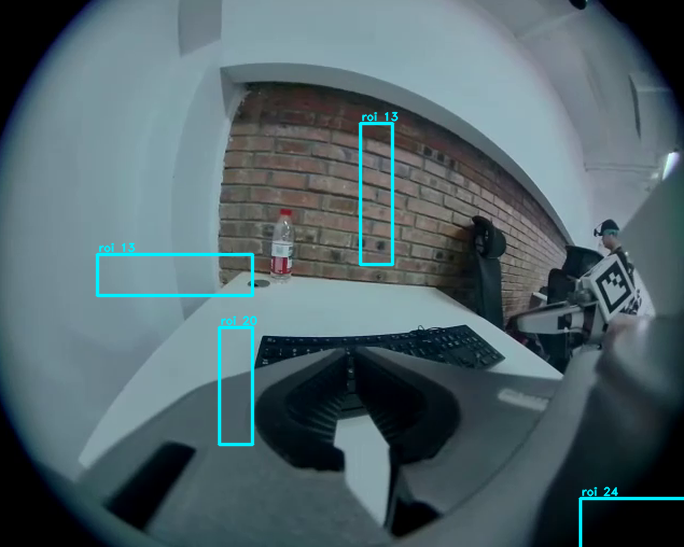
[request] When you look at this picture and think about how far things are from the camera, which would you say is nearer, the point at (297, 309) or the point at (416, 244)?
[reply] Looks like the point at (297, 309).
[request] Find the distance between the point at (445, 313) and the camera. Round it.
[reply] Close to 17 inches.
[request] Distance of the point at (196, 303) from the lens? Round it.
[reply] Somewhere near 16 inches.
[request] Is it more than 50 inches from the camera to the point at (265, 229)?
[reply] no
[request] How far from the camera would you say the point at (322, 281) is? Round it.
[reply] I'd say 22 inches.
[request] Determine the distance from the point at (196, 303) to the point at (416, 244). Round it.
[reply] Best guess: 32 inches.
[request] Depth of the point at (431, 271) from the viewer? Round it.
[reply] It's roughly 26 inches from the lens.
